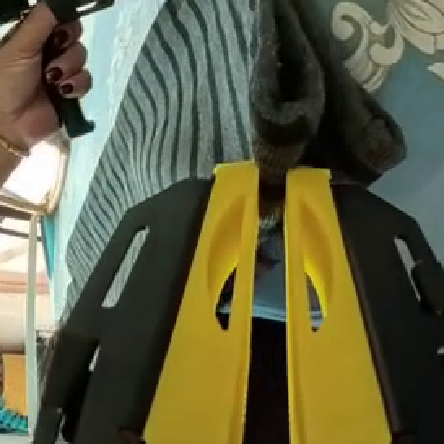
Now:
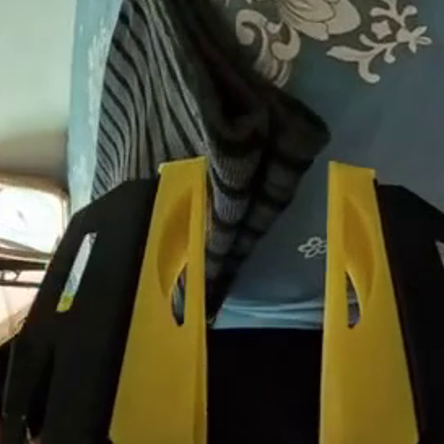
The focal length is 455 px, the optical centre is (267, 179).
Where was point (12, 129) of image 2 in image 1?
hidden
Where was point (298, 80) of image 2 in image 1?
[389, 88]
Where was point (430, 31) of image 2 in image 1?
out of view
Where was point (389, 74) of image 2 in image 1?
out of view
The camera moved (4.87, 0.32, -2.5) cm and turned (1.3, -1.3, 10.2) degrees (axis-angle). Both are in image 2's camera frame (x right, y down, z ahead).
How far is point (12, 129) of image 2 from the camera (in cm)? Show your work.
In image 1: hidden, so can't triangulate
Depth by eye ≈ 135.1 cm
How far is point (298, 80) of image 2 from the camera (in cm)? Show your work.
In image 1: (389, 88)
Lens distortion: too large to triangulate
Depth by eye ≈ 28.4 cm
